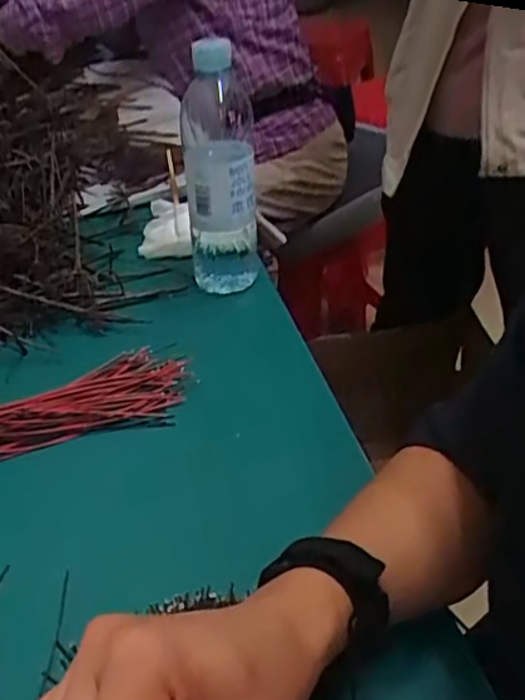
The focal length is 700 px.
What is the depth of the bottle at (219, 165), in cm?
64.9
